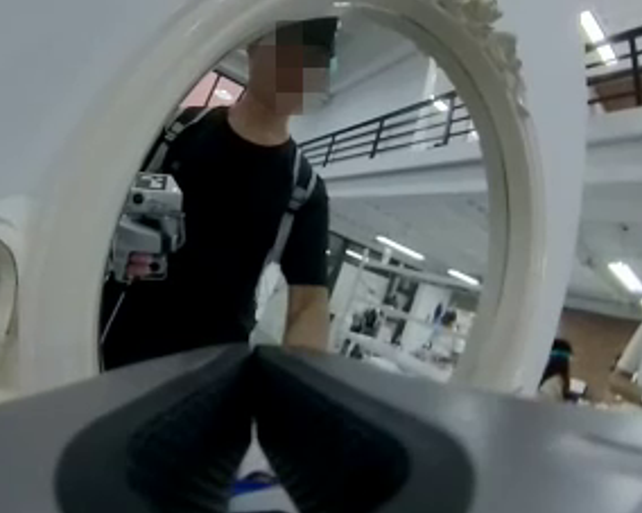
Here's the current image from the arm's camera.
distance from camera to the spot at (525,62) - 45.2 cm
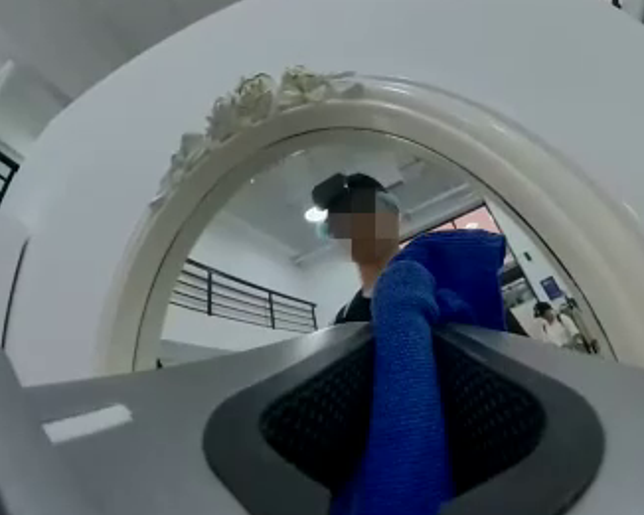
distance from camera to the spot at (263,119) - 32.7 cm
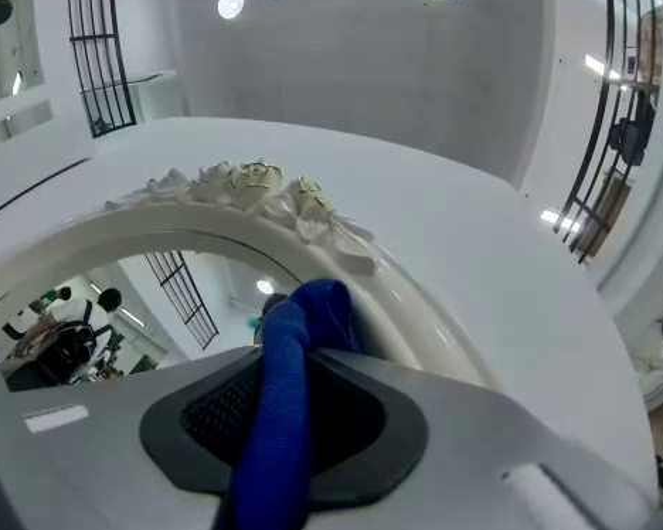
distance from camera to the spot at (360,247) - 13.9 cm
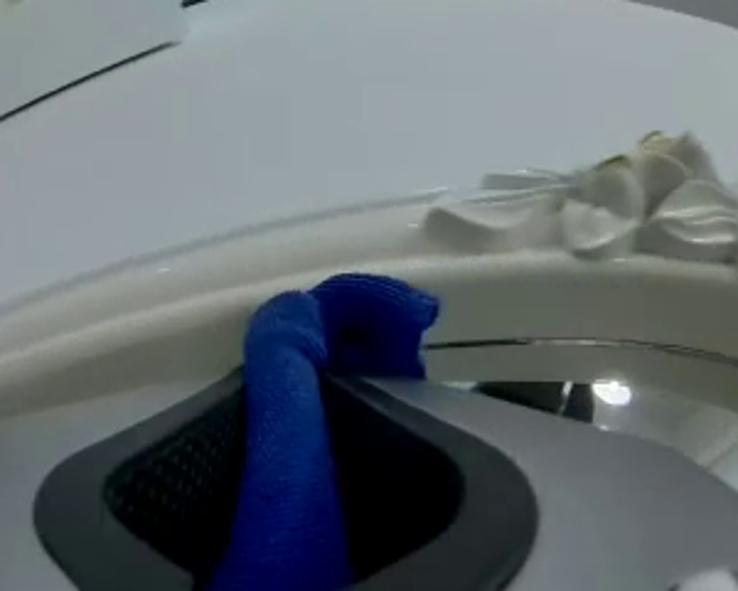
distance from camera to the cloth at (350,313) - 11.3 cm
